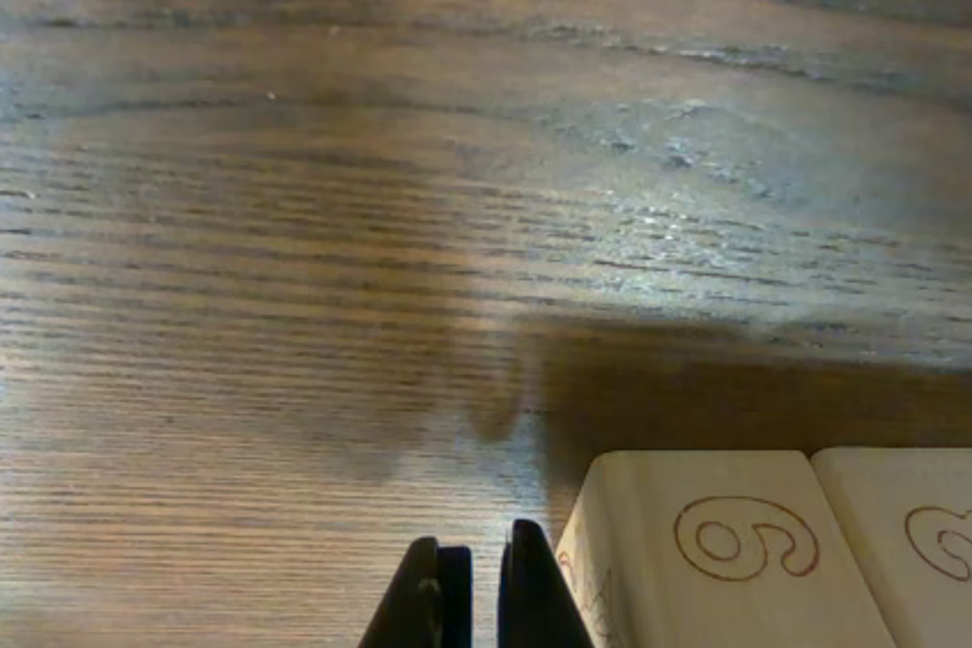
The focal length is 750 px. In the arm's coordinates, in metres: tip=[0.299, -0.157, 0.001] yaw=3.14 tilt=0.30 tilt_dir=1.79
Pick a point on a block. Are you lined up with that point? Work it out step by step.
Block: pixel (708, 564)
Going straight down, the gripper lands at: (444, 499)
Error right in the image: about 0.031 m
Error up in the image: about 0.007 m, ignoring height (the point only appears below the landing spot because of the viewpoint)
Image right, in the arm's axes = (cos(yaw), sin(yaw)) = (cos(3.14), sin(3.14)) = (-1.000, 0.002)
Image up, in the arm's axes = (-sin(yaw), cos(yaw)) = (-0.002, -1.000)
Move = error right * image right + error up * image up = 0.031 * (-1.000, 0.002) + 0.007 * (-0.002, -1.000) = (-0.031, -0.007) m
Goal = tip + move = (0.299, -0.157) + (-0.031, -0.007) = (0.268, -0.164) m
Distance to move = sqrt((-0.031)^2 + (-0.007)^2) = 0.032 m
Lined up (within 0.02 m)? 0.032 >= 0.02, so no
